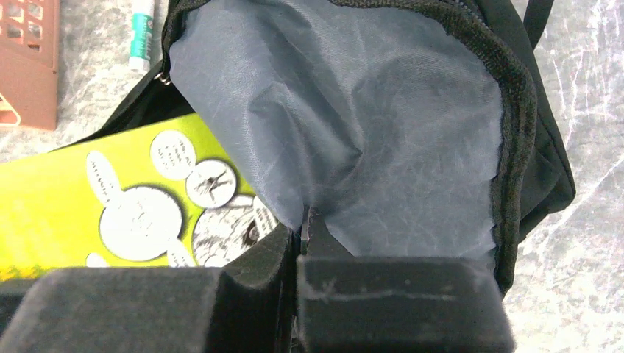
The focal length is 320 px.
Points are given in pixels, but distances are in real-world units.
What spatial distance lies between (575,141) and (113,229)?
431mm

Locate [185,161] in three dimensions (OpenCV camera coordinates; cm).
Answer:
(-7.1, -0.7, 17.1)

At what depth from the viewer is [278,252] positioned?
3.51 inches

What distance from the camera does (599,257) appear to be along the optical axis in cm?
34.1

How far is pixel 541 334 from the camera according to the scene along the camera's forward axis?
341mm

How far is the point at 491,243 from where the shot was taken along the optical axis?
0.169 metres

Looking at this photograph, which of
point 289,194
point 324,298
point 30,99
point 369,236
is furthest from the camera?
point 30,99

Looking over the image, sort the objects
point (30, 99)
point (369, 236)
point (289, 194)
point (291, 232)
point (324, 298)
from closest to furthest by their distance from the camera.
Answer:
point (324, 298), point (291, 232), point (289, 194), point (369, 236), point (30, 99)

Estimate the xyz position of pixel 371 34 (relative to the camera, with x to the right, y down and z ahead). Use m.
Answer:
(0.027, -0.070, 0.159)

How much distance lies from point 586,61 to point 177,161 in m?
0.424

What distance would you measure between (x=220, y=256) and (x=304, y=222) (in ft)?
0.247

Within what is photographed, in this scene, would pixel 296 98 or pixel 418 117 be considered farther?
pixel 418 117

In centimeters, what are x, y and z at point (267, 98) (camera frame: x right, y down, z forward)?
(-2.2, -3.3, 13.9)

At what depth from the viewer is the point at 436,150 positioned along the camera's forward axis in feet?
0.543

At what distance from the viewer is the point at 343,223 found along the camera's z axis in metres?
0.155

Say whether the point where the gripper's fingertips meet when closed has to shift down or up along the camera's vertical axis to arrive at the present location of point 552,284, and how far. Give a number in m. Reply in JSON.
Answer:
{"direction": "down", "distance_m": 0.100}

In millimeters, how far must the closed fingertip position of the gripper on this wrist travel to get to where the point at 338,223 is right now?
17

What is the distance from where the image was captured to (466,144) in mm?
167

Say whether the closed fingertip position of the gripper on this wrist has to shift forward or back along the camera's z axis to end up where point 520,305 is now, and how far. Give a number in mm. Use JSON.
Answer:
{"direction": "forward", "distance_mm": 193}

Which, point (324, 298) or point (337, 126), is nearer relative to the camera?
point (324, 298)

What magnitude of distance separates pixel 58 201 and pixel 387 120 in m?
0.169

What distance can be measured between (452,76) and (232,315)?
6.43 inches

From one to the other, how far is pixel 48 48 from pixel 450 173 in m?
0.423

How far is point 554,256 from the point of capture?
1.122ft

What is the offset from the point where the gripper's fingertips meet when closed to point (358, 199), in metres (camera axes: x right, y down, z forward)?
(0.026, -0.007, 0.008)

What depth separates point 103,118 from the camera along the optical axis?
1.155 ft

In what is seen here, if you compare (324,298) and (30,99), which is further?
(30,99)
